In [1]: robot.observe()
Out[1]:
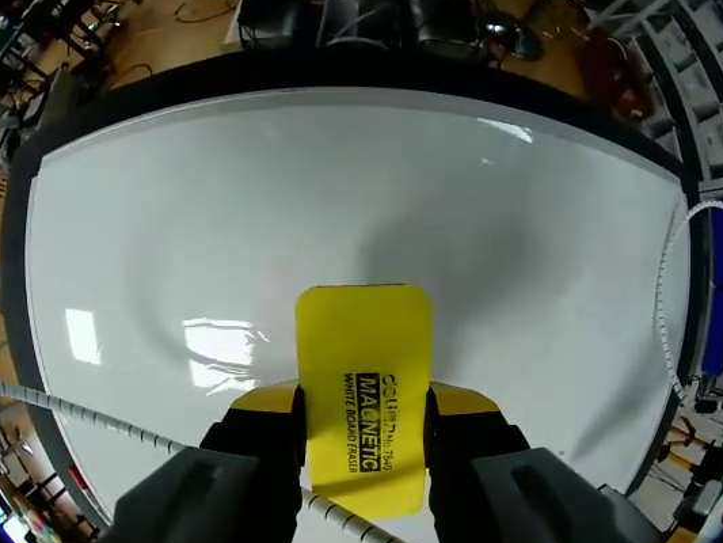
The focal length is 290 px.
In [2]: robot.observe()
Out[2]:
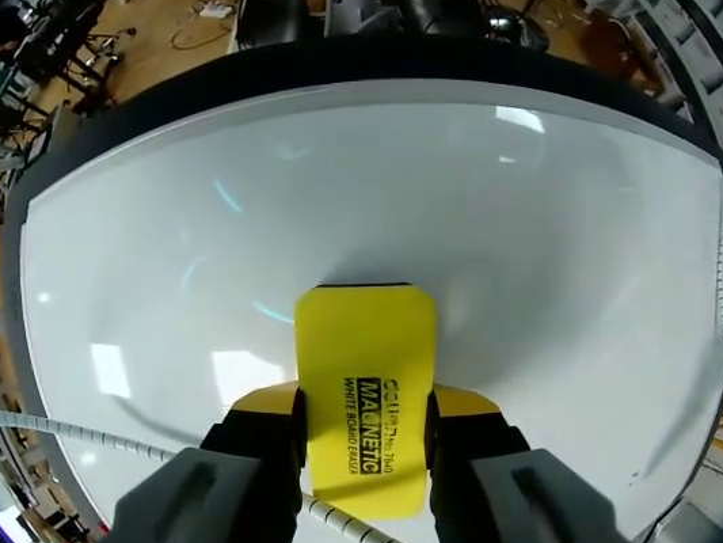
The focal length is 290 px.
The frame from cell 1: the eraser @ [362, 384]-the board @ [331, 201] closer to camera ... The eraser
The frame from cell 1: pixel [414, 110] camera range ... 6.8 inches
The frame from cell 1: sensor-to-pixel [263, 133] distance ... 6.5 inches
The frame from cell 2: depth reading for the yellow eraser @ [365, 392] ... 3.5 inches
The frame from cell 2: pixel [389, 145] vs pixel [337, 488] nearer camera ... Pixel [337, 488]
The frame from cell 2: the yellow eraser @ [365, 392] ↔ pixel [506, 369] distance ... 2.9 inches
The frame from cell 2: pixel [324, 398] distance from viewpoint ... 3.5 inches
